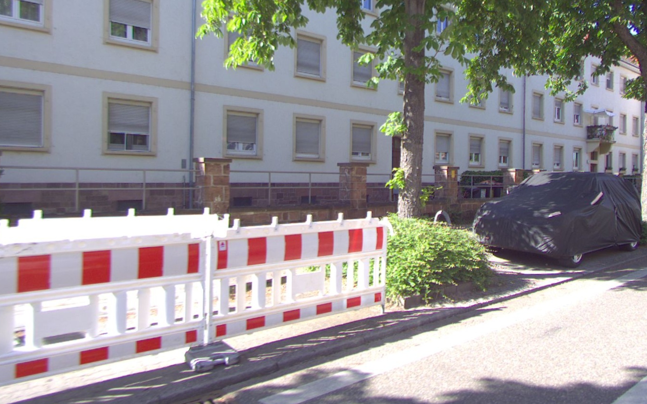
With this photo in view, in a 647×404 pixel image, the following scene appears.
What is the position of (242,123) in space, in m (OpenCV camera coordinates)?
(-2.75, -2.59, 16.18)

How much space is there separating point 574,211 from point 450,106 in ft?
50.6

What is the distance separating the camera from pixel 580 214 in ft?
26.5

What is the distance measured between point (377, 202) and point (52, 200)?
8.55 m

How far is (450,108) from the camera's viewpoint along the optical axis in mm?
22620

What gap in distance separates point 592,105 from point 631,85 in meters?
16.7

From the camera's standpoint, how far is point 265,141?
16578mm

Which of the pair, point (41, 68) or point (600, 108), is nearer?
point (41, 68)

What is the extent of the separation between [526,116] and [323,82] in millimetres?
14811

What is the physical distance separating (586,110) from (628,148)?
8112 mm

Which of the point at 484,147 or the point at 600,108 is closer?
the point at 484,147

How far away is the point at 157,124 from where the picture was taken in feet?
47.0

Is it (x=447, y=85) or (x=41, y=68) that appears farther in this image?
(x=447, y=85)

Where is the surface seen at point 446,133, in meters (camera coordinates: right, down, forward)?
(6.06, -3.24, 22.80)

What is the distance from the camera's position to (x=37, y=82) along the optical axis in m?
12.4

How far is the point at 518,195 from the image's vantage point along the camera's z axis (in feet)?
29.9

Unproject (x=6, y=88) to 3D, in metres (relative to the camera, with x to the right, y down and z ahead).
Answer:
(-7.96, -2.77, 12.23)

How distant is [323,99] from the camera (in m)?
18.0

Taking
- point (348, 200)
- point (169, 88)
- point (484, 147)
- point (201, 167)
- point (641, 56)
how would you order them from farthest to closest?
point (484, 147) → point (169, 88) → point (641, 56) → point (348, 200) → point (201, 167)

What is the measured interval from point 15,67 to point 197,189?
674 cm

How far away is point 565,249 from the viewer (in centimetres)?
793

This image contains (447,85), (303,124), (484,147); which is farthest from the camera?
(484,147)

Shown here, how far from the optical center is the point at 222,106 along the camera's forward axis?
1553cm
